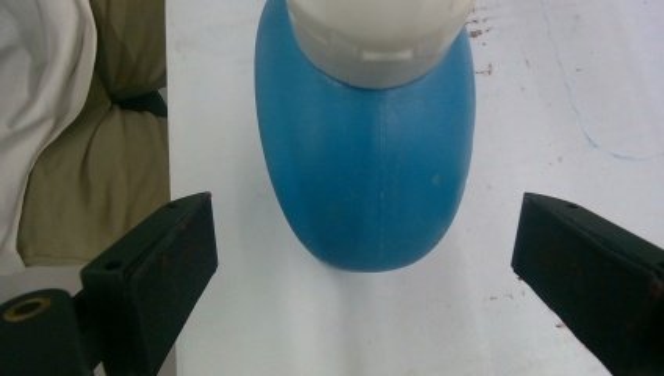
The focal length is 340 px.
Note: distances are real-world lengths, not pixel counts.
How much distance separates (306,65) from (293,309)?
18.6 cm

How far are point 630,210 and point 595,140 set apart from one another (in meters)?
0.06

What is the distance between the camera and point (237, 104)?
25.0 centimetres

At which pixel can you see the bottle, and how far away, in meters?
[367, 148], 0.066 meters

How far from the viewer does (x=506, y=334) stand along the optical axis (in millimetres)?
218

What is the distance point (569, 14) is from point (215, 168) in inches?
11.91

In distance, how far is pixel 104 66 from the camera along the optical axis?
1.259ft

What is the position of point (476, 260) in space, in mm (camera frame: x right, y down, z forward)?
(98, 48, 228)

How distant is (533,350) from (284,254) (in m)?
0.17

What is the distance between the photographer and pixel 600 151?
246mm

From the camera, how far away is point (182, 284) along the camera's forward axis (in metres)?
0.08

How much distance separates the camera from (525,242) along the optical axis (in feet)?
0.30

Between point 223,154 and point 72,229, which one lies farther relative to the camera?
point 72,229

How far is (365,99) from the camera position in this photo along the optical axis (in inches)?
2.47

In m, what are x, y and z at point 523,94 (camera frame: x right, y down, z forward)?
(0.146, -0.071, 0.255)

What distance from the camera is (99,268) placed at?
6.0cm

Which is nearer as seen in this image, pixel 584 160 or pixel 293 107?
pixel 293 107

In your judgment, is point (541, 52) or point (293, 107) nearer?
point (293, 107)
